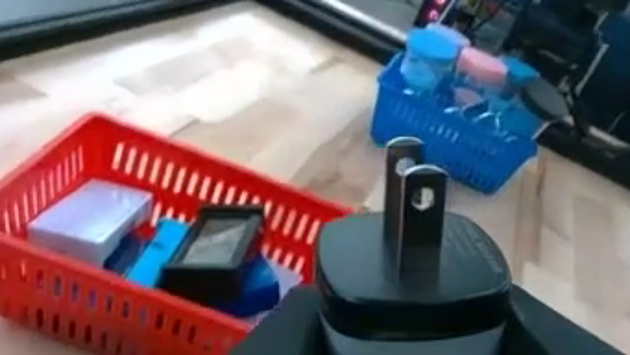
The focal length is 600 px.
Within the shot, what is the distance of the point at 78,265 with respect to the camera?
0.232 meters

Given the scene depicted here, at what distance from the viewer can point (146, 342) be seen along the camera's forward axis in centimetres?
25.3

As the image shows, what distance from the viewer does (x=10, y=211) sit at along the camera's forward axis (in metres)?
0.259

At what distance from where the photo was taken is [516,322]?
0.086m

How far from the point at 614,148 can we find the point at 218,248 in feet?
1.917

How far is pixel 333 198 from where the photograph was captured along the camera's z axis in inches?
17.34

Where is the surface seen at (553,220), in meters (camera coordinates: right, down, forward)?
(0.219, 0.040, 0.535)

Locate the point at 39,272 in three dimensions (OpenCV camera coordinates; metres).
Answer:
(-0.107, 0.037, 0.238)

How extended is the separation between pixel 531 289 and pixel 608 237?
17.0 centimetres

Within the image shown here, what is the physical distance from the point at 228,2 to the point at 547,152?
1.346ft

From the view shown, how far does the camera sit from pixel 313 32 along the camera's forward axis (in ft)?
2.424

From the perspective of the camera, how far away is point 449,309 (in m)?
0.082

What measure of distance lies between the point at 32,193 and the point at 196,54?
32.2 cm

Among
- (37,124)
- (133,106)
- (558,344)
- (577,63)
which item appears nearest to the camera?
(558,344)

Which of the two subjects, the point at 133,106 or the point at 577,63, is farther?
the point at 577,63

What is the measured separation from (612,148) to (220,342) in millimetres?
609

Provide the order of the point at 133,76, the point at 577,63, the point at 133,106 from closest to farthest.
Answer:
1. the point at 133,106
2. the point at 133,76
3. the point at 577,63

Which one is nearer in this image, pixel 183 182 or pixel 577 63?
pixel 183 182

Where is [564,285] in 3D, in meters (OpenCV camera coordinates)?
(0.193, 0.084, 0.448)

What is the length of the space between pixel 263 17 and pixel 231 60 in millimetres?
157

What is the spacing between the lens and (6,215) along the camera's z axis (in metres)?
0.256

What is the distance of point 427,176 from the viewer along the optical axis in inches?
3.55
